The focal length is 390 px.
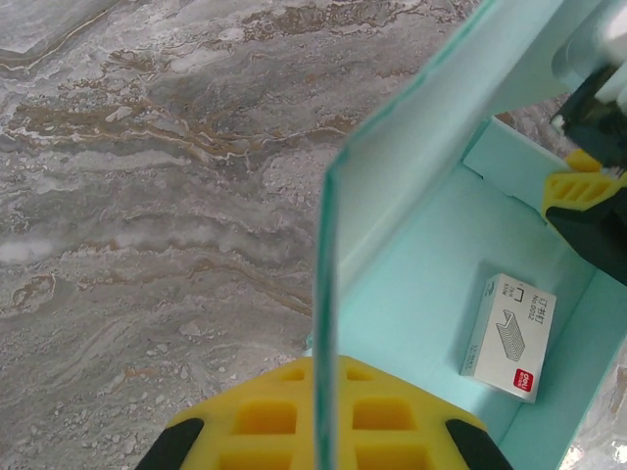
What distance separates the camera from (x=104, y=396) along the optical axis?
0.602ft

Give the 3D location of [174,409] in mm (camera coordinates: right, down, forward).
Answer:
(-69, 84, 183)

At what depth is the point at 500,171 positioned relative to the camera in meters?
0.220

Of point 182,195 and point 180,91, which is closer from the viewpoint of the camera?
point 182,195

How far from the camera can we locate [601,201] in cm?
15.0

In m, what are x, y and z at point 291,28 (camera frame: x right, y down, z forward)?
(-0.019, -0.146, 0.269)

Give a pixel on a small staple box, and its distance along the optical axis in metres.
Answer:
(509,338), 0.190 metres

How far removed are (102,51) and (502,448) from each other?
0.332 metres

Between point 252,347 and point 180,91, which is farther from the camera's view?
point 180,91

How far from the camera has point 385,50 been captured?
26.6cm

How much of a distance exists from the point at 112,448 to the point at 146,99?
198 mm

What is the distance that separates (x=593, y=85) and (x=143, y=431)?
0.218 meters

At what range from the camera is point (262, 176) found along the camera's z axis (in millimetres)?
228

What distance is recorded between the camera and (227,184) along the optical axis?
0.738 ft

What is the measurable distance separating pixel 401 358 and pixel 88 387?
0.505ft

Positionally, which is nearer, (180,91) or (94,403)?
(94,403)

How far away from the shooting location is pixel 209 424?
0.061 metres

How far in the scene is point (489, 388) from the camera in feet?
0.622
